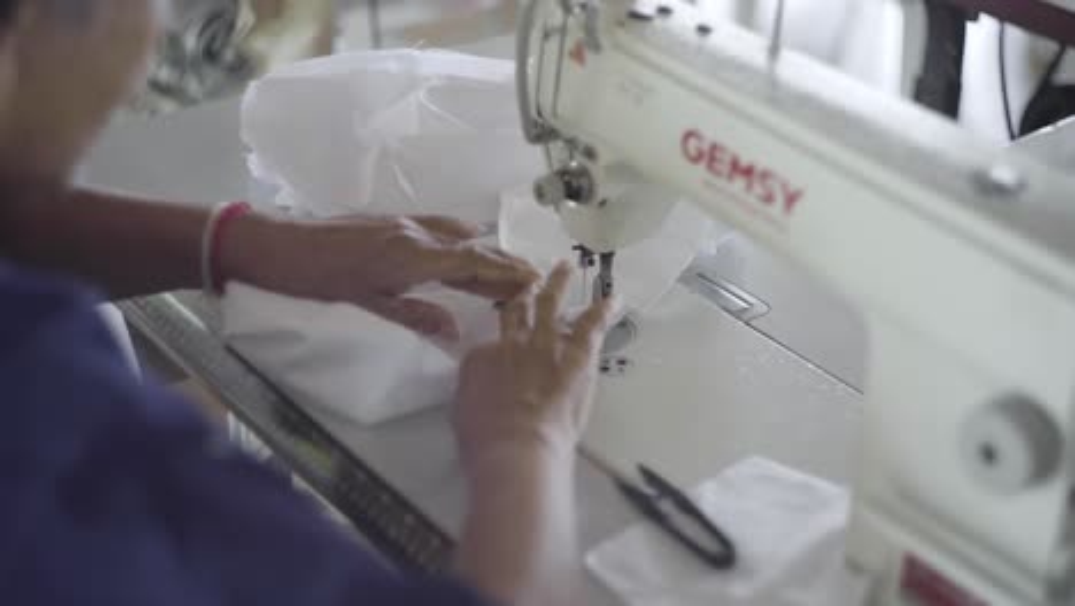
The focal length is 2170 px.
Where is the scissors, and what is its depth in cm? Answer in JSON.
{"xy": [678, 513], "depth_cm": 130.6}
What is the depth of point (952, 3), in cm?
183.7
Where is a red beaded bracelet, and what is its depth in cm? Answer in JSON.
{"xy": [214, 244], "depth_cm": 144.8}
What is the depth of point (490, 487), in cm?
122.3
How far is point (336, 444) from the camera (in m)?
1.371
